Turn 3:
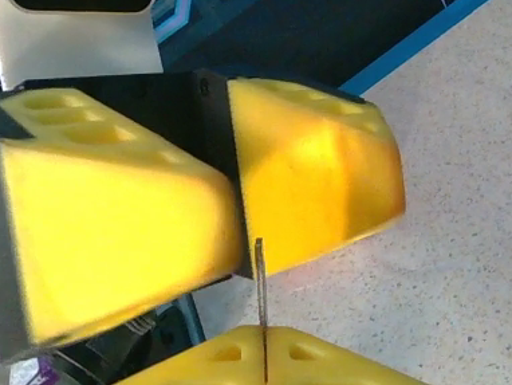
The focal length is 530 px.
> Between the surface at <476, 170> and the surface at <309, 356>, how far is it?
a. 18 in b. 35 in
a. 18 in
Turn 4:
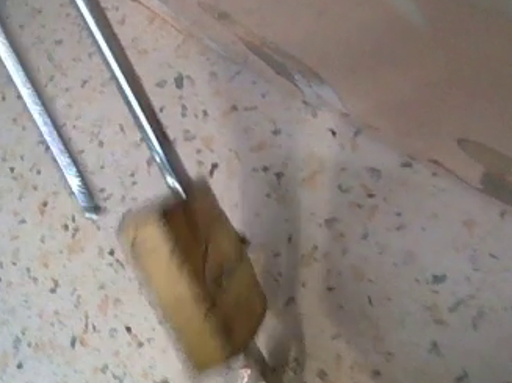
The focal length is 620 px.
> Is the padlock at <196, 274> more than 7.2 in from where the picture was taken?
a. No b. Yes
a. No
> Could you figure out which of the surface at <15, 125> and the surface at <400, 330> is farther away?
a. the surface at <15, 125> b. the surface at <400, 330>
a. the surface at <15, 125>
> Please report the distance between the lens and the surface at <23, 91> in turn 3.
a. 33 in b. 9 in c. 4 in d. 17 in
c. 4 in
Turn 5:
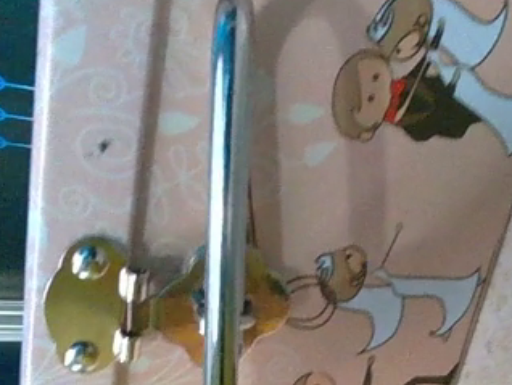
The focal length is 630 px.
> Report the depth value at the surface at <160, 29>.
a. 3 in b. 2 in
a. 3 in
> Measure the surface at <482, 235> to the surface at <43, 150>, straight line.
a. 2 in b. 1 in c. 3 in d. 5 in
c. 3 in
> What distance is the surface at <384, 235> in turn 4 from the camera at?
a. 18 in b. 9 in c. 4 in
c. 4 in
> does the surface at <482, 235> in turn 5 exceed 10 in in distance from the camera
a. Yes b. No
b. No
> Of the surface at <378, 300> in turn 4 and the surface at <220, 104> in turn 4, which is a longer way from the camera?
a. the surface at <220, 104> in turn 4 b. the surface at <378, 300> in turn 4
a. the surface at <220, 104> in turn 4
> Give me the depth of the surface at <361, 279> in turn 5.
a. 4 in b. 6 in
a. 4 in
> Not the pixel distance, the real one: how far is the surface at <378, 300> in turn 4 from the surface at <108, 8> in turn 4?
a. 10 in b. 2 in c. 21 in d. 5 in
d. 5 in
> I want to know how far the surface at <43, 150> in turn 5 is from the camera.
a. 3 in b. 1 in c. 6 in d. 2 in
a. 3 in
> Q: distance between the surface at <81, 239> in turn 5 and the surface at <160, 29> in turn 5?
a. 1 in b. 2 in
a. 1 in
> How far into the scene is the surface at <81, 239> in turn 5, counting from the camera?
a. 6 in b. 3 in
b. 3 in
